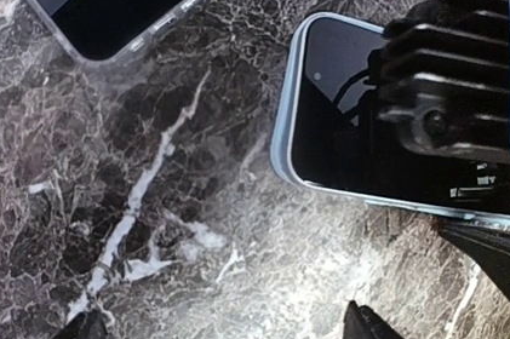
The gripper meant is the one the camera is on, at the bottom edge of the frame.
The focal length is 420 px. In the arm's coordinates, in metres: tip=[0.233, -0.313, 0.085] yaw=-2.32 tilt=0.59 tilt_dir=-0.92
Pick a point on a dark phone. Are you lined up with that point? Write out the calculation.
Dark phone: at (344, 149)
Where the gripper would land: (204, 271)
Error right in the image ~ 0.053 m
Error up in the image ~ 0.049 m
Image right, in the arm's axes = (cos(yaw), sin(yaw)) = (cos(-2.32), sin(-2.32)) = (-0.681, -0.732)
Image up, in the arm's axes = (-sin(yaw), cos(yaw)) = (0.732, -0.681)
Move = error right * image right + error up * image up = 0.053 * (-0.681, -0.732) + 0.049 * (0.732, -0.681) = (0.000, -0.072) m
New position = tip + move = (0.233, -0.313) + (0.000, -0.072) = (0.233, -0.385) m
Distance to move = sqrt(0.000**2 + (-0.072)**2) = 0.072 m
Lined up (within 0.02 m)? 0.072 >= 0.02, so no
